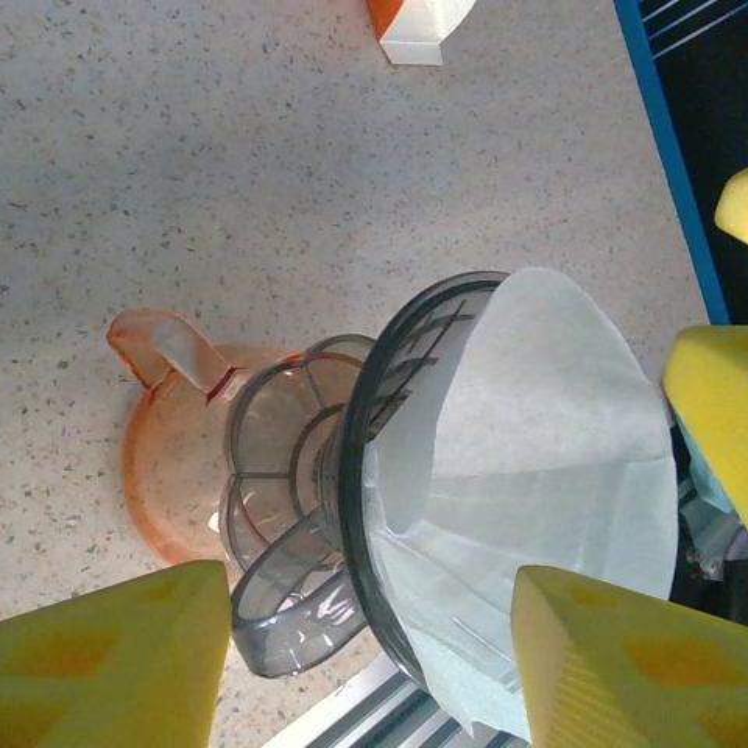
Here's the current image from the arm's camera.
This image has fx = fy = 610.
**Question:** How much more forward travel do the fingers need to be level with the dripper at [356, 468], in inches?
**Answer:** 1.4

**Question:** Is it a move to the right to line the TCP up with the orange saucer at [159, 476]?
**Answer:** No.

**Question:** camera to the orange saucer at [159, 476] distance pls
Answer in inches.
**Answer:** 10.2

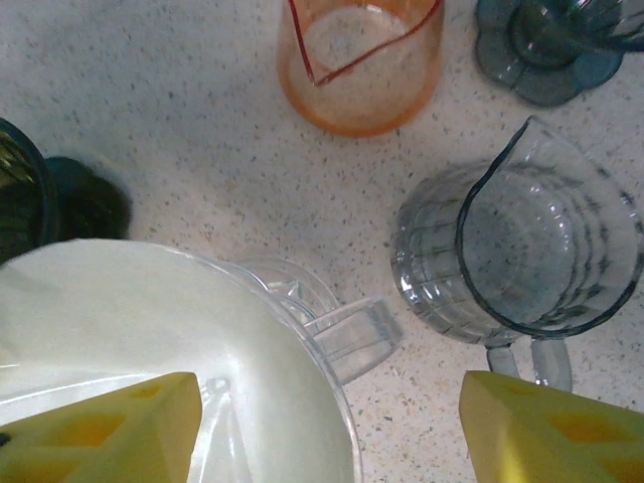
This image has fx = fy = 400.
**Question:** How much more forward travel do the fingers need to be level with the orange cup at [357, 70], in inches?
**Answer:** 8.6

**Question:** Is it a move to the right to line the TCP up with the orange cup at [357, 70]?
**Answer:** Yes.

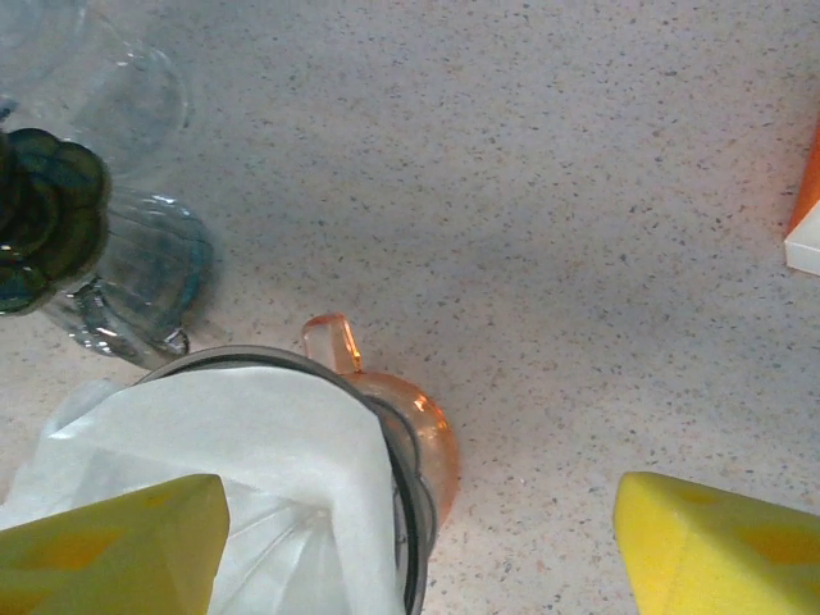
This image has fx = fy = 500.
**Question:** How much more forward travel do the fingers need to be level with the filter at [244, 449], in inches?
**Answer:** 1.3

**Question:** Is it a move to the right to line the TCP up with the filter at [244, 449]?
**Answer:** No.

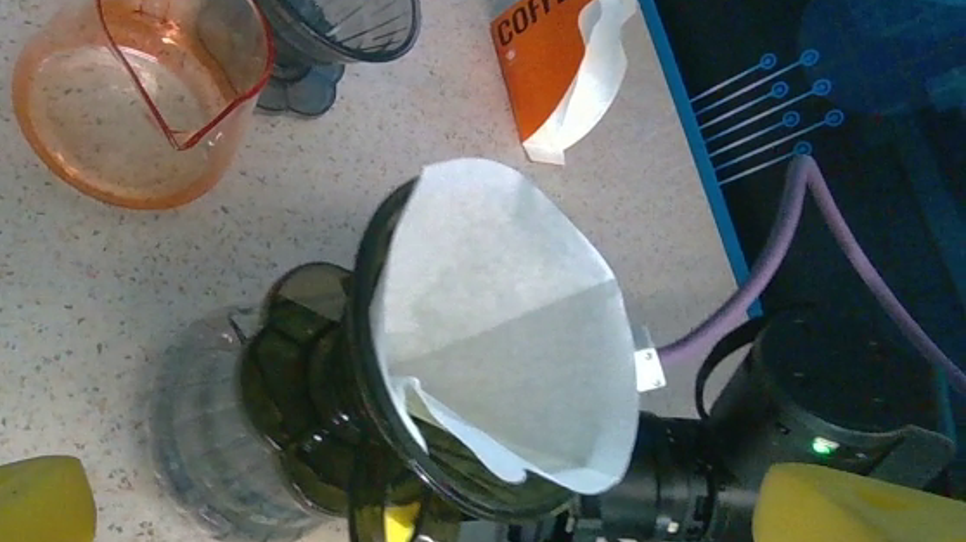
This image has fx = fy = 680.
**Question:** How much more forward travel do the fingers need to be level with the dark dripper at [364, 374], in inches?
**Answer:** 2.3

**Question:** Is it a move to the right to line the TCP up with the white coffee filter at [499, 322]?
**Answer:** Yes.

